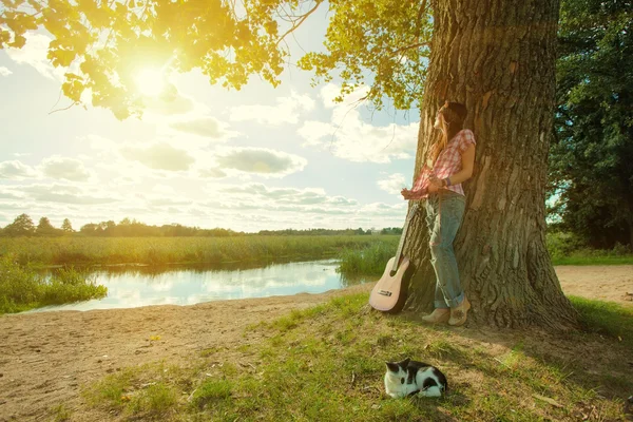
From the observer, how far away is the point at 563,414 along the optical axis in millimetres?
2287

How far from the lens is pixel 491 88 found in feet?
11.7

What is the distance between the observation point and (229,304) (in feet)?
23.3

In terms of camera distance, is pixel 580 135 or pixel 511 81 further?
pixel 580 135

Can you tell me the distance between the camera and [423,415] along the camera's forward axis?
7.39 ft

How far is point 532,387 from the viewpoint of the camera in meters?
2.52

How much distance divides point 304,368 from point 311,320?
1249 millimetres

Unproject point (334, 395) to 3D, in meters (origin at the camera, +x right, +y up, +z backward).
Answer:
(0.12, -1.21, -2.52)

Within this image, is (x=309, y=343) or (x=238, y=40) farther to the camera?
(x=238, y=40)

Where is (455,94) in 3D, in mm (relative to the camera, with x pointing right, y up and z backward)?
(1331, 1119, -3684)

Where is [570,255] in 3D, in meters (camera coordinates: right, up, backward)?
(9.62, -1.70, -14.55)

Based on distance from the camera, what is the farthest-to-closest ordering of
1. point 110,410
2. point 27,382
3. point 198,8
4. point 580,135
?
1. point 580,135
2. point 198,8
3. point 27,382
4. point 110,410

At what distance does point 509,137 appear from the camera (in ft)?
11.8

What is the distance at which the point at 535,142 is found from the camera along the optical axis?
12.0ft

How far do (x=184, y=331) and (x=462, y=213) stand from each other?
3566 mm

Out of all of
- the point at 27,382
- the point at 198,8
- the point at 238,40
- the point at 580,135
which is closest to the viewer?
the point at 27,382

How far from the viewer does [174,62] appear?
584 cm

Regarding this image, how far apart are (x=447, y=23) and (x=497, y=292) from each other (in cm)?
263

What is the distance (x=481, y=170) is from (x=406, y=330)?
1626 mm

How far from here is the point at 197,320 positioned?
556 centimetres

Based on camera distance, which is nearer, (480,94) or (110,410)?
(110,410)

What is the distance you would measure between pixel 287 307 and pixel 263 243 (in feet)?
56.6

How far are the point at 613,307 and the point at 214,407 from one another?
4.71 m
